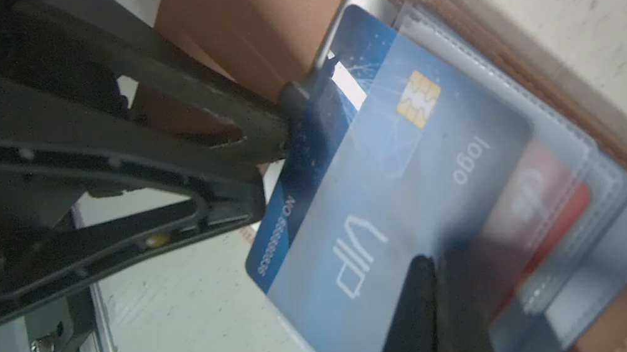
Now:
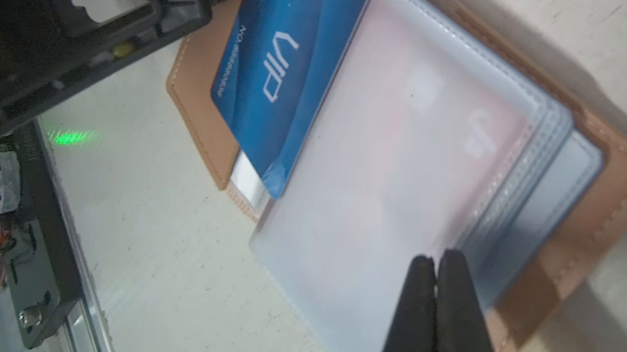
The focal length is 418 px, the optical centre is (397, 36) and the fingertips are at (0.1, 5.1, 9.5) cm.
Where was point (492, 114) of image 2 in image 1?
[543, 173]
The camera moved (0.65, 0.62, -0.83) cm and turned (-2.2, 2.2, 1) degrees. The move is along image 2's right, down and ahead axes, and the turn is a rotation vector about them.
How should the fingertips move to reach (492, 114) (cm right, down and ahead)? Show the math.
Same point in image 1: (543, 173)
Lens distortion: small
With the camera's turn undone = (543, 173) rotated by (2.2, -2.2, -1) degrees = (526, 151)
Shift in y = 151 - 114 = 37 px
Pixels from centre = 151 - 36 = 115 px
Depth = (focal length * move down - pixels from centre * move ahead) / shift = (418 * 0.62 - 115 * (-0.83)) / 37 = (259.16 - (-95.45)) / 37 = 354.61 / 37 = 9.6 cm
Right of the camera = (x - centre x) * depth / focal length = (492 - 397) * 9.6 / 418 = 2.2 cm
Down from the camera = (y - centre y) * depth / focal length = (114 - 36) * 9.6 / 418 = 1.8 cm
Offset = (right, down, depth) - fingertips = (2.2, 1.8, 9.6) - (0.1, 5.1, 9.5) = (2.1, -3.3, 0.1) cm
If I closed now, would that point be between the fingertips? no
